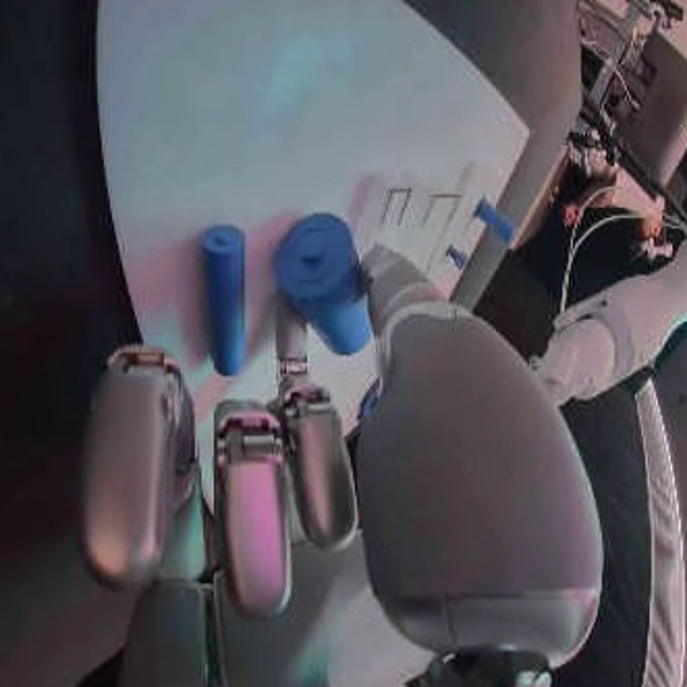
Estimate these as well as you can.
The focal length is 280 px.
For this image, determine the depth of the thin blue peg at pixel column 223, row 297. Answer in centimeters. 8.5
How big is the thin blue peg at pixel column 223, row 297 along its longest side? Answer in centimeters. 4.8
